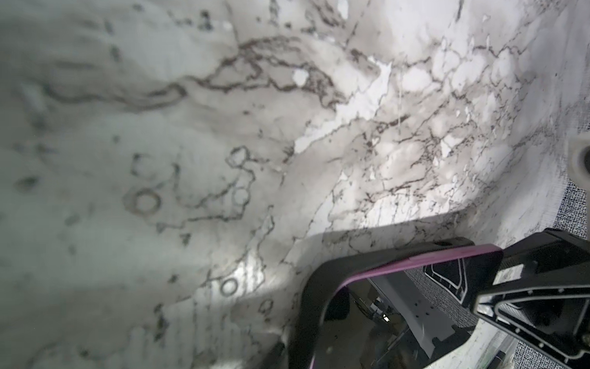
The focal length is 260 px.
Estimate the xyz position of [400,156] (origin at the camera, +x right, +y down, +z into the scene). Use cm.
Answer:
(4.6, -1.1, 10.9)

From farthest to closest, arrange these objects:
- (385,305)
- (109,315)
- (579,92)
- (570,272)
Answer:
(579,92) → (570,272) → (385,305) → (109,315)

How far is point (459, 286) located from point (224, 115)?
5.86 inches

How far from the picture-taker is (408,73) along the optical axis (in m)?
0.101

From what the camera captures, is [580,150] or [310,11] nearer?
[310,11]

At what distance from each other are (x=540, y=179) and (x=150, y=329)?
0.397 metres

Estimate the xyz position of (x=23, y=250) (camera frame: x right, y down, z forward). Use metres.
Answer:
(-0.047, 0.011, 0.053)

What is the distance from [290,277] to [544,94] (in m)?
0.274

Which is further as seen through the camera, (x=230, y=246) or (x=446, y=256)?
(x=446, y=256)

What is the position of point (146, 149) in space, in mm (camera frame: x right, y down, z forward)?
(-30, -6, 60)

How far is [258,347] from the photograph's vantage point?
8.7 centimetres

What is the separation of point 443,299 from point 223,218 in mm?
130

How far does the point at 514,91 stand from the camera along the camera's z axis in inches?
6.59

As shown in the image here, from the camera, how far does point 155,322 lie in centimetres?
6.8

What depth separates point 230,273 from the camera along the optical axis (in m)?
0.076

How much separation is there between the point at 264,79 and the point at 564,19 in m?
0.278

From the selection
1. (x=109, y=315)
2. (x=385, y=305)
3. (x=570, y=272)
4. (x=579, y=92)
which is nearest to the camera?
(x=109, y=315)

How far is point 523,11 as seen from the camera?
0.147 metres

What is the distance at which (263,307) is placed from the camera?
0.085 m

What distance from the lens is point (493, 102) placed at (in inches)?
5.97

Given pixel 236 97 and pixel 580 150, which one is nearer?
pixel 236 97

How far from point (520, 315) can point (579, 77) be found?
310 mm

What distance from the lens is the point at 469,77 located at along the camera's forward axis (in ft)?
0.420
